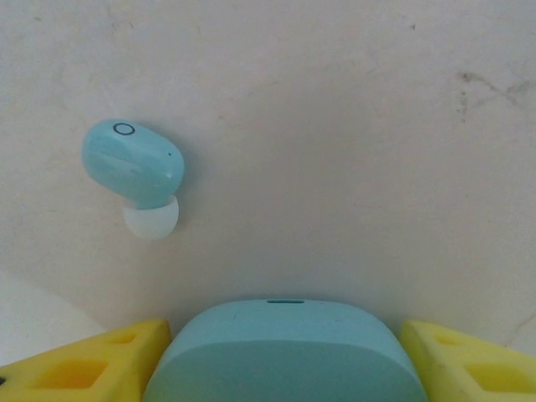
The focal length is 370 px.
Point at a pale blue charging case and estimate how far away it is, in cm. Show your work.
Pixel: (255, 366)
Opposite edges: (157, 367), (412, 367)
Span in pixels = 412 - 157 = 255 px
Real span ~ 5.0 cm
Depth = focal length * real span / span in pixels = 370 * 5.0 / 255 = 7.3 cm
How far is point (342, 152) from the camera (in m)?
0.09
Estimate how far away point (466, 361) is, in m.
0.07
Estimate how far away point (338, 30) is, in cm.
8.0
